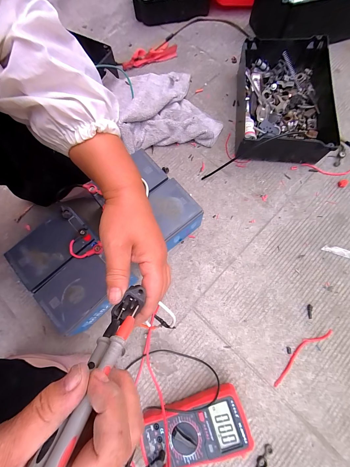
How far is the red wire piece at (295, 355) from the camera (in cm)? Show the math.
Endpoints: (273, 385), (331, 329)
Physical span ≈ 16.4 cm
Apparent span = √((331 - 273)² + (385 - 329)²) = 81 px
Focal length ≈ 210 px
Depth = focal length · physical span / apparent span = 210 · 16.4 / 81 = 42.5 cm
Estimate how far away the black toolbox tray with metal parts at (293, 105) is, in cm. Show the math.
Endpoints: (288, 39), (288, 162)
Physical span ≈ 32.8 cm
Apparent span = 162 - 39 = 123 px
Depth = focal length · physical span / apparent span = 210 · 32.8 / 123 = 56.0 cm
